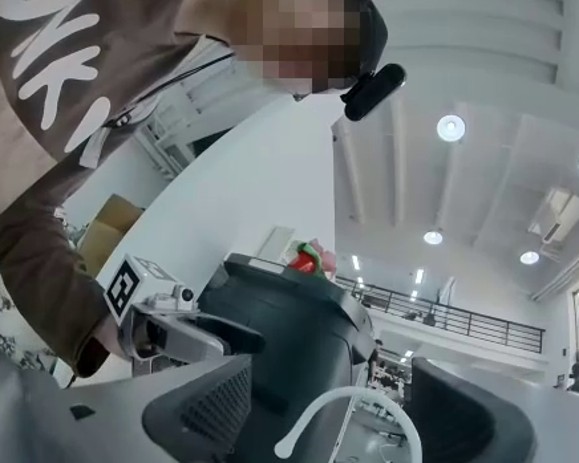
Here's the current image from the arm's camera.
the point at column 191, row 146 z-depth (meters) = 2.81
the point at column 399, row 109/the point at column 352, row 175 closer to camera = point at column 399, row 109
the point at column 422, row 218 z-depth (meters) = 5.86
